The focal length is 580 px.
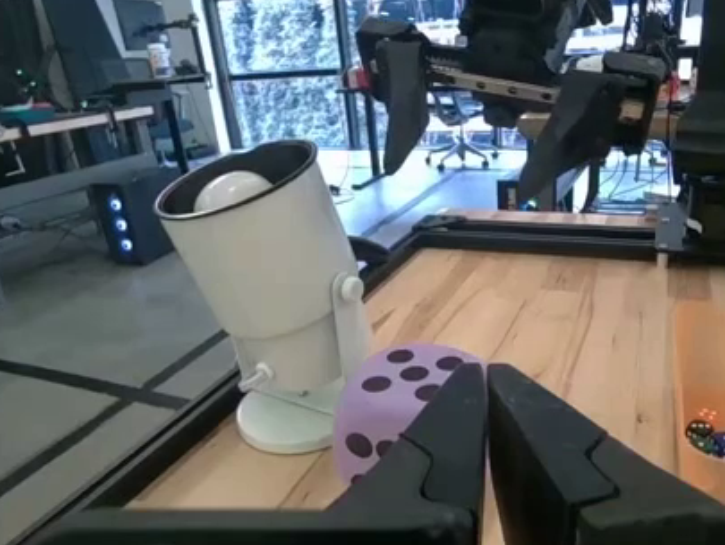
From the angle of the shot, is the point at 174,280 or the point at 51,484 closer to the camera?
the point at 51,484

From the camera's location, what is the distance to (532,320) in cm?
55.5

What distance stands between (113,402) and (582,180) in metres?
2.337

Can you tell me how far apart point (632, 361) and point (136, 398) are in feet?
6.612

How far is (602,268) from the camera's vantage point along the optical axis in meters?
0.653

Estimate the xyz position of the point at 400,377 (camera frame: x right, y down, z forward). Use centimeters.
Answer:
(2.3, 6.1, 33.7)

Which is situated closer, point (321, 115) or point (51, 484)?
point (51, 484)

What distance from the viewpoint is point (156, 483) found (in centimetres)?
40.4

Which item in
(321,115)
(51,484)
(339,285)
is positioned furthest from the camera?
(321,115)

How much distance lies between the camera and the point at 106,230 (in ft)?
11.949

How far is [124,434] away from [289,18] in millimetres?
4098

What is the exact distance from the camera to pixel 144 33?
3.934m

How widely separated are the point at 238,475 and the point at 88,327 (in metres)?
2.700

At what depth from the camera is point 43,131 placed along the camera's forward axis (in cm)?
319.1

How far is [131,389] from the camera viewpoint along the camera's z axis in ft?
7.285

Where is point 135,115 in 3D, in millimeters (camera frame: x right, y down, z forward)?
(-1353, -945, 3708)

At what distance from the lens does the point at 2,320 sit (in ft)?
9.929

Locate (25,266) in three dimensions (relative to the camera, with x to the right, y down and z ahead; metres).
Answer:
(-2.025, -0.035, 3.797)

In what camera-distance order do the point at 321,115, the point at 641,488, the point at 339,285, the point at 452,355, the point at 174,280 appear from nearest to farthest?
1. the point at 641,488
2. the point at 452,355
3. the point at 339,285
4. the point at 174,280
5. the point at 321,115

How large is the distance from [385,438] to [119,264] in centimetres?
364.1

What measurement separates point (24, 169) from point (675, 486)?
149.98 inches

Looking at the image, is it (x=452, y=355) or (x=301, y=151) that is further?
(x=301, y=151)

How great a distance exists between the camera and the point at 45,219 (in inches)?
156.93
